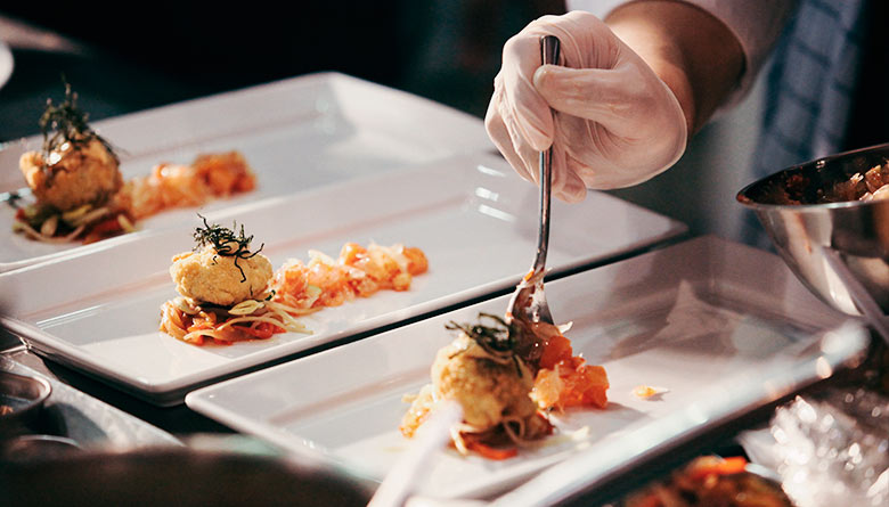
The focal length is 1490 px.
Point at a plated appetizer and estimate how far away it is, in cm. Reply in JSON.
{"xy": [268, 294], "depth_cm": 87.6}
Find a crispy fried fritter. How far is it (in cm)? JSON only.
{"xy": [220, 276], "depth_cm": 86.5}
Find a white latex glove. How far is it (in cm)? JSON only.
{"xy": [587, 109], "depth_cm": 84.1}
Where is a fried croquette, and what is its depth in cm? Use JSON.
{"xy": [478, 390], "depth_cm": 72.2}
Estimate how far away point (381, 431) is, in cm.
75.3
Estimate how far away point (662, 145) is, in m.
0.898
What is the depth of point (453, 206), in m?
1.066
